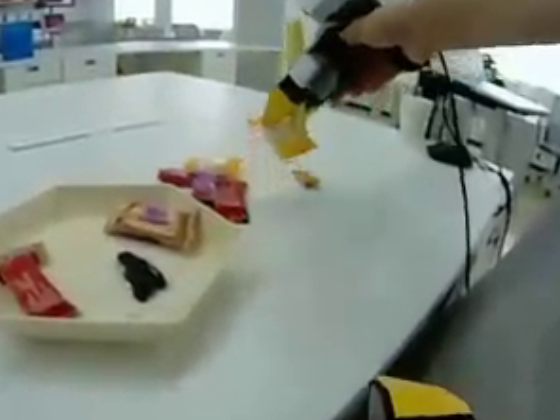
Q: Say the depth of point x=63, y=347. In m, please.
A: 0.209
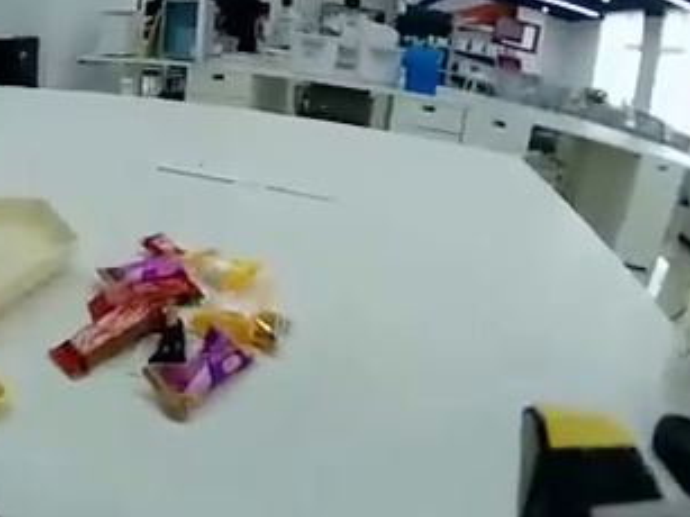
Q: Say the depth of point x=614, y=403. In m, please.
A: 0.347
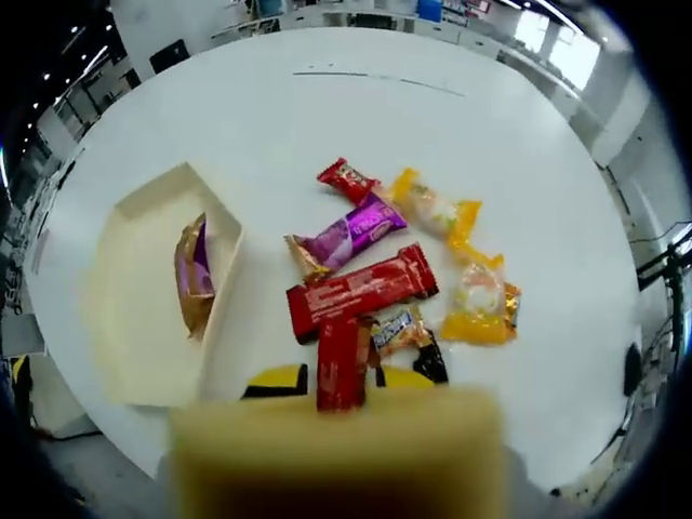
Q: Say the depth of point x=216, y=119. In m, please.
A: 0.232
